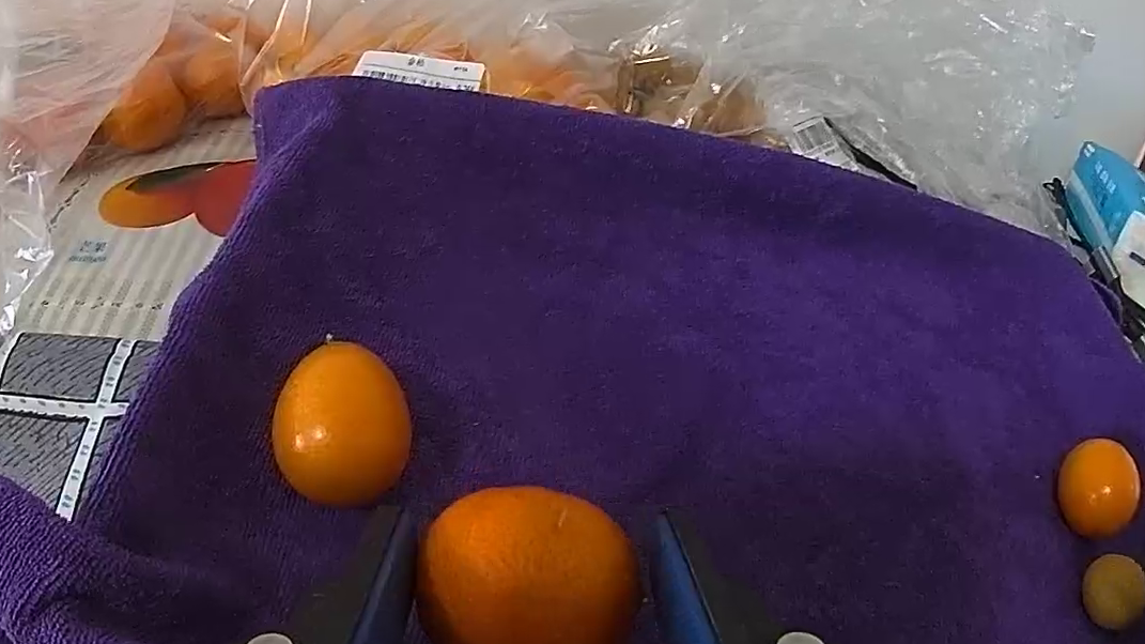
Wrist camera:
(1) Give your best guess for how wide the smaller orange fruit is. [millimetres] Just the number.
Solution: 31
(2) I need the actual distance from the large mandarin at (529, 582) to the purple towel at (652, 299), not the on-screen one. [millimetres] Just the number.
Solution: 130
